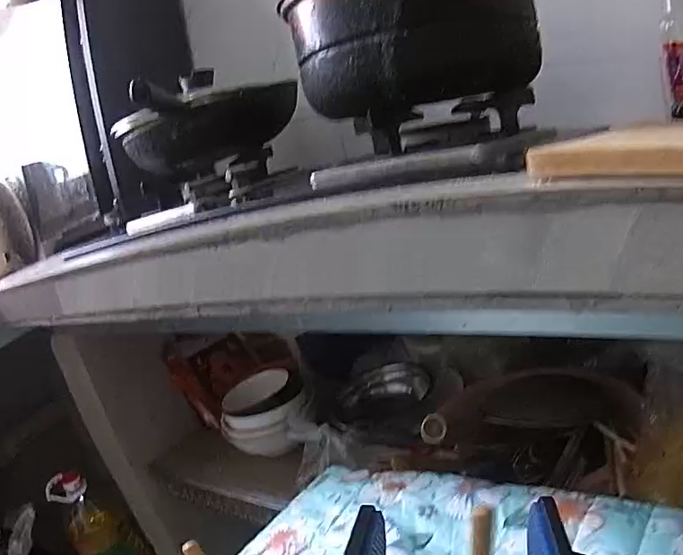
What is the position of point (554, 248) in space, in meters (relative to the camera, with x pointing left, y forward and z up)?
(-0.128, 0.320, 0.020)

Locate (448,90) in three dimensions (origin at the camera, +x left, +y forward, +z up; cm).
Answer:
(-9.7, 51.9, 18.8)

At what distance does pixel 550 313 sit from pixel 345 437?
0.459 m

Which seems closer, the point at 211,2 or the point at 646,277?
the point at 646,277

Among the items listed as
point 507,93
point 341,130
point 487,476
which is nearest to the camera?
point 487,476

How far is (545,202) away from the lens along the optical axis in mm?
315

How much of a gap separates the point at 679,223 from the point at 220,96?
64.9cm

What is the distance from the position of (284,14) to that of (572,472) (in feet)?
1.972

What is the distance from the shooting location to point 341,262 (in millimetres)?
421

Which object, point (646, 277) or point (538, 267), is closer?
point (646, 277)

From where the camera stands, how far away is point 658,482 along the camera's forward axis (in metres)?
0.490

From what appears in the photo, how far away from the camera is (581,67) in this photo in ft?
2.529

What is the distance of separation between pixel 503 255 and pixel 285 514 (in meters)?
0.377

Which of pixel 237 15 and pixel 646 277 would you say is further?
pixel 237 15

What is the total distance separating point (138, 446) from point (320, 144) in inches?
27.36

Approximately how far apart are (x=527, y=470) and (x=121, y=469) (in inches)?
32.35

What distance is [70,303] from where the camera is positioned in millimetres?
735

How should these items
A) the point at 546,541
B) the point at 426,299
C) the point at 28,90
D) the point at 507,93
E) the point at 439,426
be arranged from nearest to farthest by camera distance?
the point at 546,541, the point at 426,299, the point at 507,93, the point at 439,426, the point at 28,90

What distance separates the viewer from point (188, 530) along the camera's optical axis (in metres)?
1.045

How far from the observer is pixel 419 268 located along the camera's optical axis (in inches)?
15.00

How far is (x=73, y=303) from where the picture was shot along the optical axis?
0.729 m

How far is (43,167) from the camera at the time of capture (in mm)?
1409

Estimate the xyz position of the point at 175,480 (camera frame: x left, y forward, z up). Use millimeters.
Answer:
(321, 943, -356)
